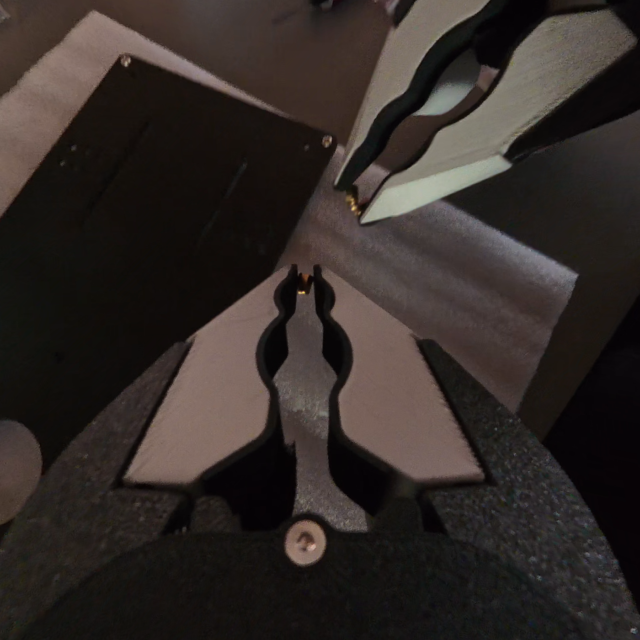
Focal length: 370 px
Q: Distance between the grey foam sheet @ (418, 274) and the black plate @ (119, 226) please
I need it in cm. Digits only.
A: 14.6
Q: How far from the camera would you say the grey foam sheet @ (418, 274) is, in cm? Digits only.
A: 18.1
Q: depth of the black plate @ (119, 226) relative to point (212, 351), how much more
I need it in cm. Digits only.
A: 8.1
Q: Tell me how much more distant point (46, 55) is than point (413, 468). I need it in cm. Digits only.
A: 13.3
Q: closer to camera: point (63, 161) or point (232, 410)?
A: point (232, 410)
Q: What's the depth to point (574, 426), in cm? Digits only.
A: 17.2
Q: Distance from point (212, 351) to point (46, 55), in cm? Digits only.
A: 23.3
